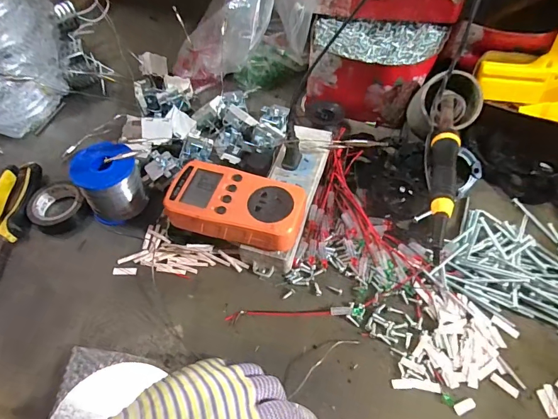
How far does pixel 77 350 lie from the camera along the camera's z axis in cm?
31.9

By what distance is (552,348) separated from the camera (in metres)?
0.35

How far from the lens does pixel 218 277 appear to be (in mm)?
381

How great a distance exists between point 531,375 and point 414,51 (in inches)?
15.10

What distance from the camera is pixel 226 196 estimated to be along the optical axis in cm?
35.6

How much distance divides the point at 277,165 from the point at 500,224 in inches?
9.47

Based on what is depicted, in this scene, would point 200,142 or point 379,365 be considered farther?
point 200,142

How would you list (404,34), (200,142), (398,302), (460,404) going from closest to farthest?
(460,404)
(398,302)
(200,142)
(404,34)

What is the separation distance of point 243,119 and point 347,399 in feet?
1.09

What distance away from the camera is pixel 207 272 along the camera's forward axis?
1.263 feet

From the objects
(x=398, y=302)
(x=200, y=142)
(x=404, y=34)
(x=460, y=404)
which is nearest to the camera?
(x=460, y=404)

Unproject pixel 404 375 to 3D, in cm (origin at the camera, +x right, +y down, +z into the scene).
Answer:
(10.6, 14.2, 32.6)

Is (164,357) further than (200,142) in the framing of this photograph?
No

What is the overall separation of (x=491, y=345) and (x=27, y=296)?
0.43 metres

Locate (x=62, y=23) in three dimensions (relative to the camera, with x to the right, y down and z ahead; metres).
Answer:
(-0.309, -0.264, 0.537)

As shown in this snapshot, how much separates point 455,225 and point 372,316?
148 mm

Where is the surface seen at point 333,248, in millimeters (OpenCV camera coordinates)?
(55, 41, 400)

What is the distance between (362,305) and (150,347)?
0.20 m

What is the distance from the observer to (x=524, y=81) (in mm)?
505

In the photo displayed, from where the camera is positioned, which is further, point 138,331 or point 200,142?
point 200,142

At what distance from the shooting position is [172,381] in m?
0.27

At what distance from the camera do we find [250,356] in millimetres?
333

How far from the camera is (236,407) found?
244mm
